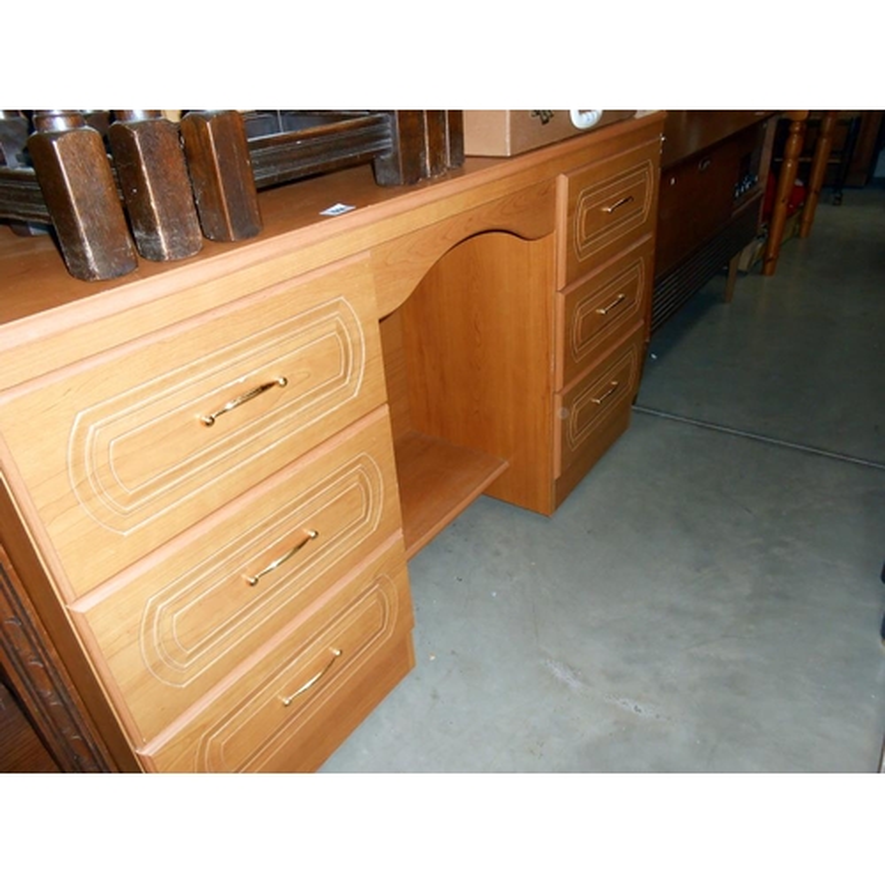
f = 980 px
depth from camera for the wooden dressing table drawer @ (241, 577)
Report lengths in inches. about 46.5 inches
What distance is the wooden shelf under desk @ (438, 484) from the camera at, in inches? about 68.1 inches
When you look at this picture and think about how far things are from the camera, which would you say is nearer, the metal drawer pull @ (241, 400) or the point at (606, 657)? the metal drawer pull @ (241, 400)
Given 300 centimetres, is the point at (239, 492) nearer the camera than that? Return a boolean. true
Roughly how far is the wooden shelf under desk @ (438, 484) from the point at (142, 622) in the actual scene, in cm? about 72.9 centimetres
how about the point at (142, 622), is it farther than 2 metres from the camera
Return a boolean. false
